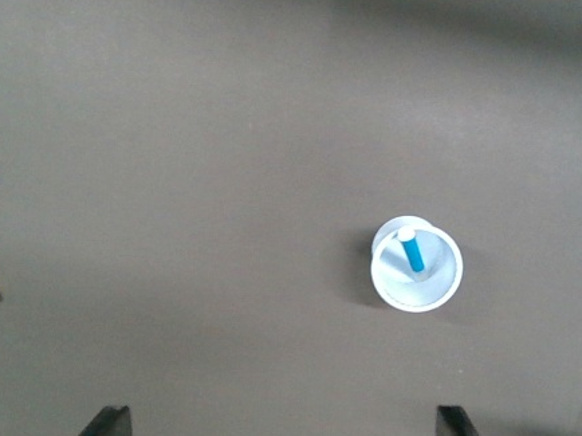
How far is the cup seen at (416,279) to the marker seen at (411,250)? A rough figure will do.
Approximately 5 cm
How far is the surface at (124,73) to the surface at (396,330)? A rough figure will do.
Approximately 44 cm
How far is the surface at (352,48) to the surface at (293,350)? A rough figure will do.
Approximately 36 cm
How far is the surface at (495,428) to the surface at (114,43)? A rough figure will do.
Approximately 65 cm
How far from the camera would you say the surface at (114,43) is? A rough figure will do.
Approximately 61 cm
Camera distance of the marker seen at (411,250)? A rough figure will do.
Approximately 54 cm
